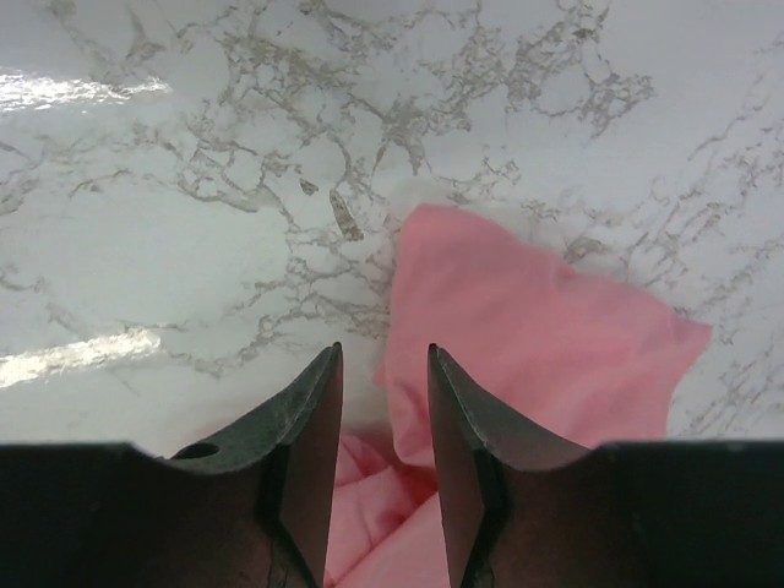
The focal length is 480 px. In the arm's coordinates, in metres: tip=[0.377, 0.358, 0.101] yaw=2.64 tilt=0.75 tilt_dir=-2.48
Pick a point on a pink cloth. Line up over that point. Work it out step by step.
Pink cloth: at (581, 352)
Where the gripper would land: (322, 307)
Offset right in the image ≈ 0.118 m
Offset up in the image ≈ -0.023 m
Image right, in the arm's axes = (cos(yaw), sin(yaw)) = (cos(2.64), sin(2.64)) = (-0.877, 0.481)
Image up, in the arm's axes = (-sin(yaw), cos(yaw)) = (-0.481, -0.877)
Move = offset right · image right + offset up · image up = 0.118 · (-0.877, 0.481) + (-0.023) · (-0.481, -0.877) = (-0.092, 0.077) m
Goal = tip + move = (0.377, 0.358) + (-0.092, 0.077) = (0.285, 0.435) m
Length of the move = √((-0.092)² + 0.077²) = 0.120 m
Lined up already (within 0.02 m)? 0.120 ≥ 0.02, so no
